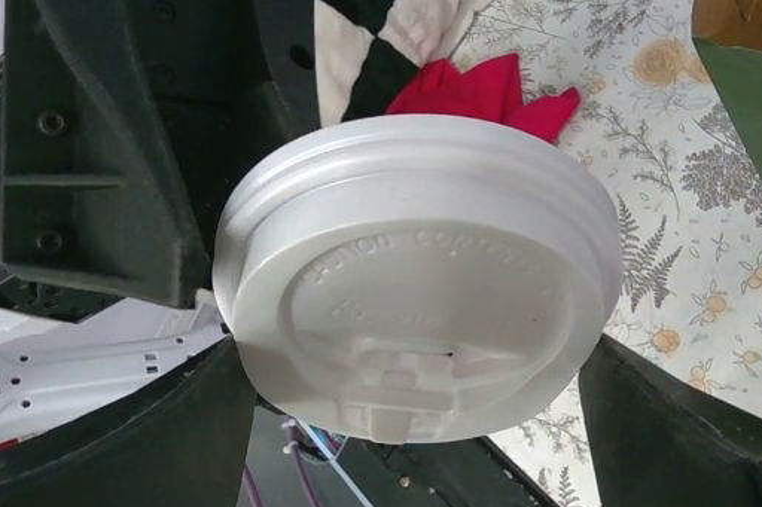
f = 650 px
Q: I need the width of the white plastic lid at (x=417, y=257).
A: 7.6 centimetres wide.
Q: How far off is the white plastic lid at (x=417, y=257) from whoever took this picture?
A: Estimated at 10.9 centimetres.
